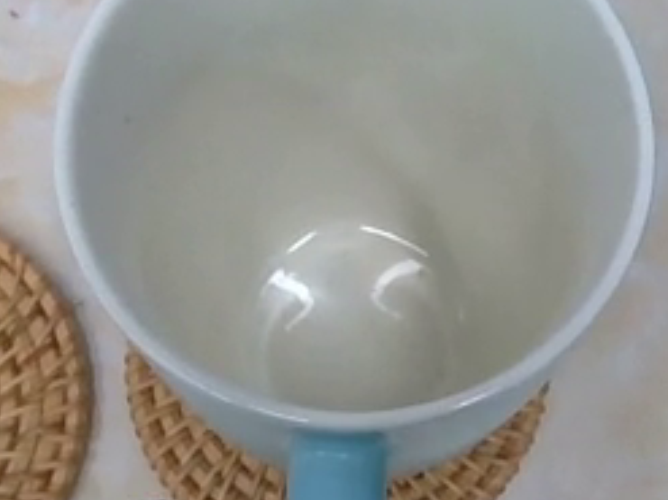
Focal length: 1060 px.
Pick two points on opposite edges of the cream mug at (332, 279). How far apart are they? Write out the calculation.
Real size ≈ 7.4 cm
Edges: (154, 368), (651, 122)
Apparent size = √((651 − 154)² + (368 − 122)²) = 555 px
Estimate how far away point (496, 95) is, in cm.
17.8
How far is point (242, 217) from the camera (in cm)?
21.5
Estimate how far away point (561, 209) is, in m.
0.17
